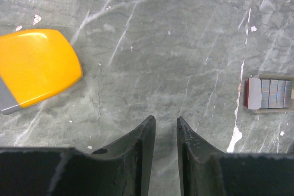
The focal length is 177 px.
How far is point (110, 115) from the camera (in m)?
0.148
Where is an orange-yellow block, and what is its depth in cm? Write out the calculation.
Location: (36, 67)
Opposite edges: (26, 30), (43, 100)
Size in the image = √((43 − 26)² + (100 − 30)²) = 72 px
True size ≈ 4.4 cm
Depth = focal length × true size / size in the image = 177 × 4.4 / 72 = 10.8 cm
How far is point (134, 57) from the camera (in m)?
0.152
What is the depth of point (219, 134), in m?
0.194
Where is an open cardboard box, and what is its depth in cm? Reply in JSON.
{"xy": [269, 93], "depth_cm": 21.1}
